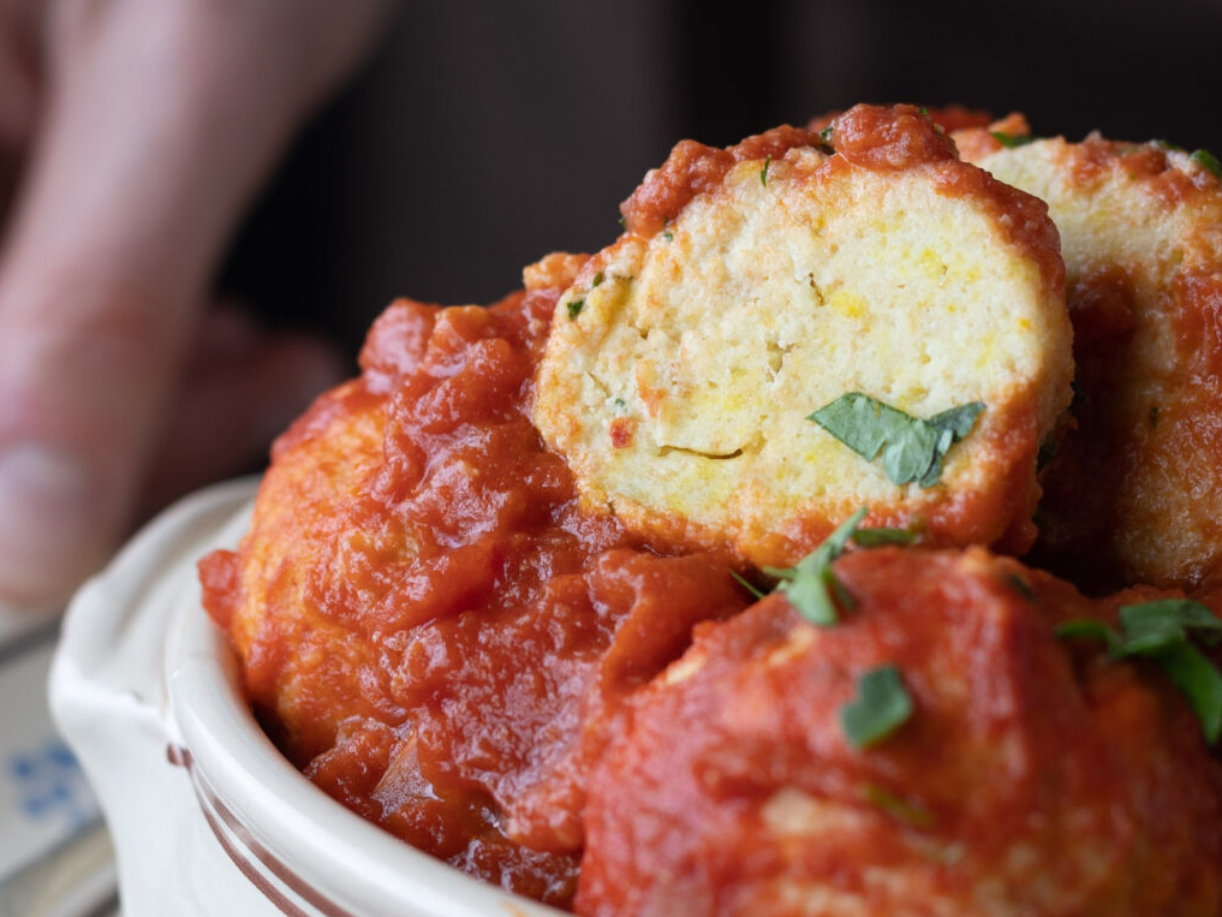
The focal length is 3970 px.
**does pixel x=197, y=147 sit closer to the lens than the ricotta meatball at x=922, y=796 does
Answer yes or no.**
No

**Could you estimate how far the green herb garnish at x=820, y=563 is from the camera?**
Approximately 316 mm

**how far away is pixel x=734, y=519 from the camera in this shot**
Approximately 338 mm

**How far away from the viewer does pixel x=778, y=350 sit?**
Approximately 336 mm

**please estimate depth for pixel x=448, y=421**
Approximately 354 mm

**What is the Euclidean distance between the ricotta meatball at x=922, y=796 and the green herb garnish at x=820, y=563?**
Approximately 23 mm

